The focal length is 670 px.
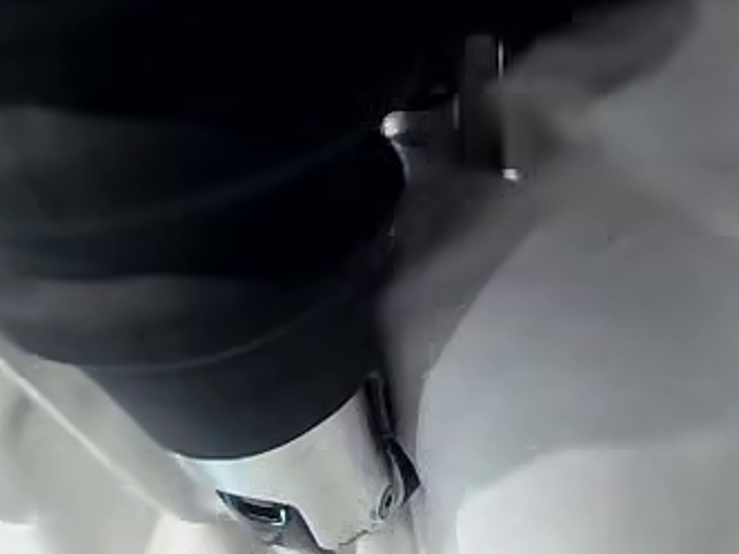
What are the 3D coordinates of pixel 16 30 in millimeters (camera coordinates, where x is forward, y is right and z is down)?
(45, -21, -14)

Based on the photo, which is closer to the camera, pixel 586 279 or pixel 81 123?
pixel 81 123

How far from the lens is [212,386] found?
0.203 ft

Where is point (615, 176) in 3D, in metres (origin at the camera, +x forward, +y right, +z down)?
(0.075, 0.027, -0.011)

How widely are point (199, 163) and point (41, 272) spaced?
17mm

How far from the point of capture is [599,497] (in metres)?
0.067

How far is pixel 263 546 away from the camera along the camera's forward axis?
0.101m

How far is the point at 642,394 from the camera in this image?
6.8cm

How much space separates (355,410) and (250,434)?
0.011 metres

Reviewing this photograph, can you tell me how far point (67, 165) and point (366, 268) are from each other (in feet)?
0.080

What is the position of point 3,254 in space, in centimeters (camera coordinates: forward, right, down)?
(5.7, -2.9, -0.1)

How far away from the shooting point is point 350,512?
74mm

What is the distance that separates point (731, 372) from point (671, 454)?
1.1 cm

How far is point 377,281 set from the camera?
0.220 ft

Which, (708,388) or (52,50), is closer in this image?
(52,50)

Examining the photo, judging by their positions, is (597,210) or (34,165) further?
(597,210)

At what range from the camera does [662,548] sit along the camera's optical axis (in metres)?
0.067

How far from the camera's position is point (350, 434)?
0.069 m

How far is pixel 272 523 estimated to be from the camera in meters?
0.077

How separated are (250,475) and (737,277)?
0.056 metres
